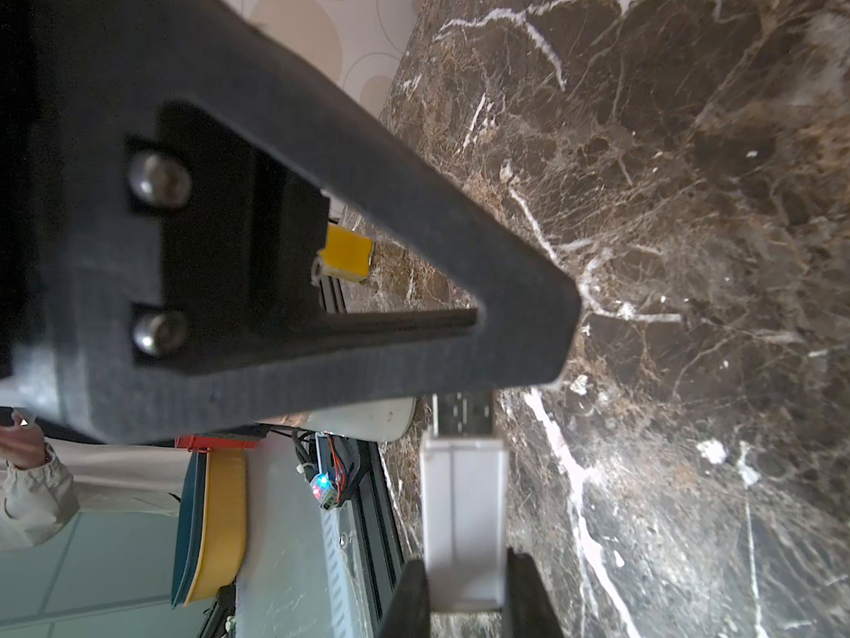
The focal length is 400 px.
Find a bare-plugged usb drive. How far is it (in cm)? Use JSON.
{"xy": [464, 457], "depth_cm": 8.0}
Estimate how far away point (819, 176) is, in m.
0.13
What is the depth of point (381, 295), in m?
0.40
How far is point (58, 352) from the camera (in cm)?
6.0
